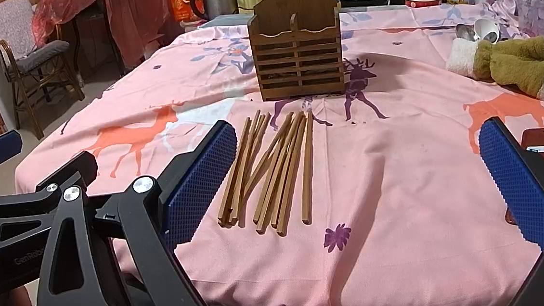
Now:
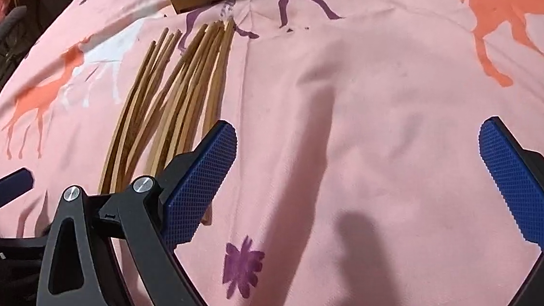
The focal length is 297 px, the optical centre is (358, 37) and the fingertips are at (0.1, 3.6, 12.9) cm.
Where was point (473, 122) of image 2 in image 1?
[466, 177]
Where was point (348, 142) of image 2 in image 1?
[393, 183]
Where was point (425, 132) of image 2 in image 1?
[437, 180]
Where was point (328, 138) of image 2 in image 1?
[382, 181]
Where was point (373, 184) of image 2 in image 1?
[407, 203]
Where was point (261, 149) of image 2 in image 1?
[343, 186]
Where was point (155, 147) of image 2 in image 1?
[267, 184]
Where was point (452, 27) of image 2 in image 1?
[457, 125]
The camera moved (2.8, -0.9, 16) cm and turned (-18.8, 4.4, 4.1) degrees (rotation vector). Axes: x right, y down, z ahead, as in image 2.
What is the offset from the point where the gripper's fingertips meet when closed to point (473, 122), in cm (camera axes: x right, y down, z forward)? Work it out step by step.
Match in image 1: (466, 177)
Lens distortion: too large to triangulate
Depth by eye ~ 17.1 cm
Right of the camera ~ 7.2 cm
Down from the camera ~ 5.4 cm
Offset = (right, down, depth) - fingertips = (7.2, 5.4, 17.1) - (0.1, 3.6, 12.9) = (7.1, 1.8, 4.2) cm
If I closed now, would that point be between the fingertips? no
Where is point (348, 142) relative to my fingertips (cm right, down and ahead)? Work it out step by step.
Match in image 1: (393, 183)
Lens distortion: too large to triangulate
Depth by eye ~ 16.9 cm
Right of the camera ~ -0.6 cm
Down from the camera ~ 6.3 cm
Offset = (right, down, depth) - fingertips = (-0.6, 6.3, 16.9) - (0.1, 3.6, 12.9) = (-0.7, 2.7, 4.0) cm
If I closed now, would that point be between the fingertips? no
